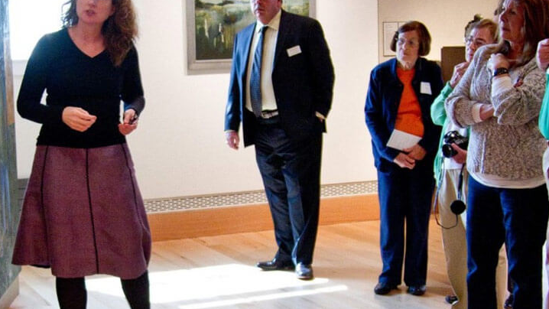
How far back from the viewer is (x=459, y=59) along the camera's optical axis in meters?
7.43

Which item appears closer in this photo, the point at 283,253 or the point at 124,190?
the point at 124,190

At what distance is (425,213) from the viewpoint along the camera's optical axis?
5.33m

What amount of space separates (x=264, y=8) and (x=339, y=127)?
2.19 m

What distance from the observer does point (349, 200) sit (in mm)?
7936

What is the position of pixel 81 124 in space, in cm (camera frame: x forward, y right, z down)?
(353, -73, -12)

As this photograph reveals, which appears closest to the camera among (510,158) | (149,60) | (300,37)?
(510,158)

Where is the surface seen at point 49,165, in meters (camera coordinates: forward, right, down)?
(3.67, -0.89, 0.04)

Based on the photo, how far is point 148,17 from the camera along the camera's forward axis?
7113mm

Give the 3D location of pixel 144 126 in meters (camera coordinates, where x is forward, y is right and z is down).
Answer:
(7.14, -1.00, -0.21)

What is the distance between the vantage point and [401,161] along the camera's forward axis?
5.26 metres

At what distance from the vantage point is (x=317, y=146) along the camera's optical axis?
588 cm

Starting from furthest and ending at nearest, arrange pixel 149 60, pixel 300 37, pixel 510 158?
pixel 149 60 → pixel 300 37 → pixel 510 158

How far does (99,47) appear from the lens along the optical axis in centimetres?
376

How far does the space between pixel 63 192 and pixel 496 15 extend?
1829mm

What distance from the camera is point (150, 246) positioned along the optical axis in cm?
388

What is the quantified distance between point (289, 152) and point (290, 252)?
28.0 inches

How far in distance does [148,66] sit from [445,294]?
2.98m

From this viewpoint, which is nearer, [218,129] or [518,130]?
[518,130]

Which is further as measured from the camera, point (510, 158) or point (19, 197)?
point (19, 197)

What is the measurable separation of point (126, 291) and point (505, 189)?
1.59 m

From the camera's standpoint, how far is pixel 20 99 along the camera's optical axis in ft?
12.1

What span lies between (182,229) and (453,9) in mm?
3036
